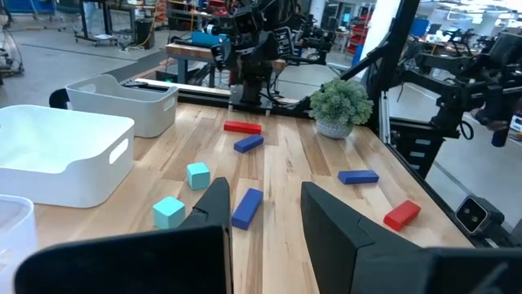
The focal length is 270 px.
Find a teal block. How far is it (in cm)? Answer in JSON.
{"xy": [169, 208], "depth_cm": 33.3}
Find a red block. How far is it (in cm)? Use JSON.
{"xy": [401, 216], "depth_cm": 41.2}
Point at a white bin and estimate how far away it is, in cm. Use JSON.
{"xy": [99, 96], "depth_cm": 51.0}
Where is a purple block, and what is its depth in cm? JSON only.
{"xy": [245, 211], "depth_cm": 37.6}
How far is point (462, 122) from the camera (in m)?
0.770
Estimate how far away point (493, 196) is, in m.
2.259
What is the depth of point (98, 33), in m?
4.494
